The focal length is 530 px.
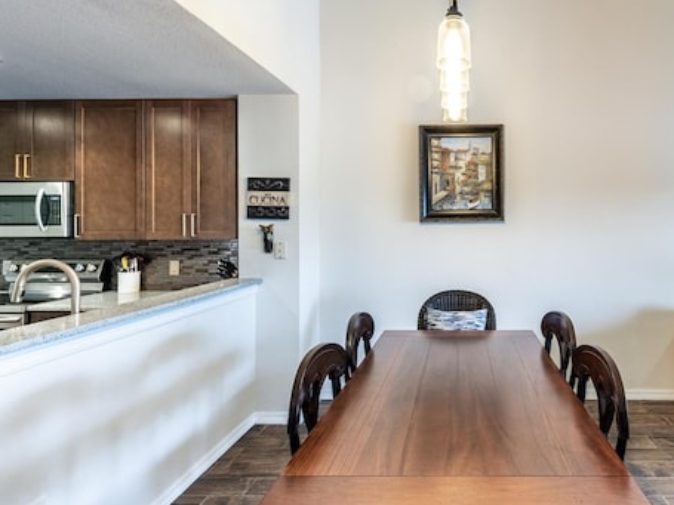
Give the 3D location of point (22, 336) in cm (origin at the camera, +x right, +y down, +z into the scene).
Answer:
(-98, 27, 172)

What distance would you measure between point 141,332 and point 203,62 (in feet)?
4.78

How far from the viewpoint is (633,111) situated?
149 inches

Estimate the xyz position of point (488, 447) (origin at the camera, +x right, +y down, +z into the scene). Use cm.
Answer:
(40, 51, 134)

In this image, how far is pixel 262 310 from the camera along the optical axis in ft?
12.0

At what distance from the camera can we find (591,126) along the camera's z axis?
3.82 meters

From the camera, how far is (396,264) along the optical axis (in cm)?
400

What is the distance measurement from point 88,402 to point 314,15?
3104 millimetres

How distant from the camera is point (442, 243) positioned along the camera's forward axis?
3.96 m

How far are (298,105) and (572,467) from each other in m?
2.90

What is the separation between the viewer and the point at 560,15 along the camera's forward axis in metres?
3.84

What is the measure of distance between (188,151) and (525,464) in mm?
3109

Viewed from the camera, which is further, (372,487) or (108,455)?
(108,455)

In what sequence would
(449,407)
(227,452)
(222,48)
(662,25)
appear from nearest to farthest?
1. (449,407)
2. (222,48)
3. (227,452)
4. (662,25)

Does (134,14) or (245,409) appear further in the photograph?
(245,409)

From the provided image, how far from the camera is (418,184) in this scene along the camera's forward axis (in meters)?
3.96

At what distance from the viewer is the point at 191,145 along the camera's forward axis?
3.70 metres

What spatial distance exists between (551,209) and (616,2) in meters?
1.59

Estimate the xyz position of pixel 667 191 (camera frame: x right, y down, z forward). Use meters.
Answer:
(2.45, -0.45, 3.76)

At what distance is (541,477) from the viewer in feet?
3.84

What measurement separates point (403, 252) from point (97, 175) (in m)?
2.25

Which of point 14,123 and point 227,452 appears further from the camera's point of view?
point 14,123

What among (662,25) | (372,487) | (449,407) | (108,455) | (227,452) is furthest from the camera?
(662,25)
